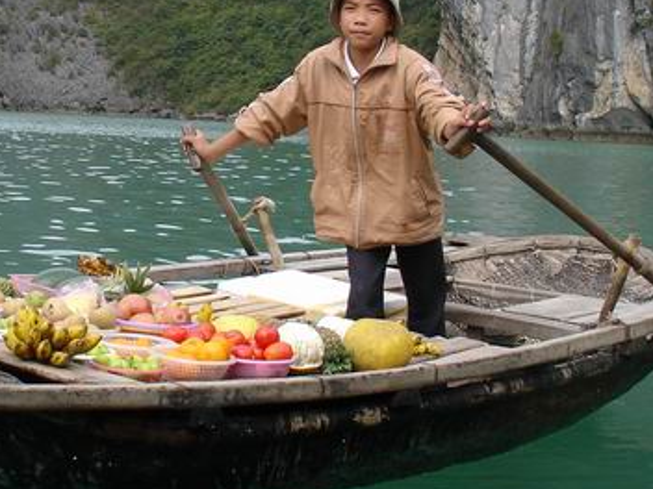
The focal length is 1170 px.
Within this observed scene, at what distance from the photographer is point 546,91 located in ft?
207

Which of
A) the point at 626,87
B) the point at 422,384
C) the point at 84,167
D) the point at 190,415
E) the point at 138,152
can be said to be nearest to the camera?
the point at 190,415

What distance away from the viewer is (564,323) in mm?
6704

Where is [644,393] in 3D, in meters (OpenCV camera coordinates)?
(2.01, 0.95, 7.87)

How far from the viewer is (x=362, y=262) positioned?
5905 mm

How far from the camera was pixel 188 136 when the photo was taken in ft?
21.4

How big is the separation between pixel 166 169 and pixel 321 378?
886 inches

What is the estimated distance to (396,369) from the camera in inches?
189

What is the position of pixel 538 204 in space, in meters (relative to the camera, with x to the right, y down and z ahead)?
(3.74, -0.73, 21.55)

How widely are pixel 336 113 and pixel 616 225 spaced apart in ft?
42.6

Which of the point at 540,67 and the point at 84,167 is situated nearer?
the point at 84,167

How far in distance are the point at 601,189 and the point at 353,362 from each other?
21.1 meters

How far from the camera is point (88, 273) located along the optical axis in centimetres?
632

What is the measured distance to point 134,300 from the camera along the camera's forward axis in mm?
5591

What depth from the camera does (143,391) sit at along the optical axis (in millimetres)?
3995

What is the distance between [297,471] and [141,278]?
176 cm

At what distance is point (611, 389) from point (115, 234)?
324 inches

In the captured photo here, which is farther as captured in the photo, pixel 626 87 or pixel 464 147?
pixel 626 87

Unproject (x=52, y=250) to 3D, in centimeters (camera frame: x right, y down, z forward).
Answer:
(-285, 7, 1201)

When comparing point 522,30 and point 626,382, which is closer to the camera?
point 626,382

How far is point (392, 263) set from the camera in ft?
29.2

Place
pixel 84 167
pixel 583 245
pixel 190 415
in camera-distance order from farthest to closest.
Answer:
pixel 84 167 → pixel 583 245 → pixel 190 415

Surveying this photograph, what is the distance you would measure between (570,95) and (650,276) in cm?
5674
